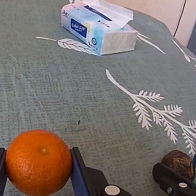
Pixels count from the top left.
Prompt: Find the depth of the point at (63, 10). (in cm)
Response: 35.0 cm from the camera.

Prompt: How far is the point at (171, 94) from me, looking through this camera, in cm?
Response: It's roughly 30.3 cm from the lens.

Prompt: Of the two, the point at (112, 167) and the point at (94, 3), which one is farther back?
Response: It's the point at (94, 3).

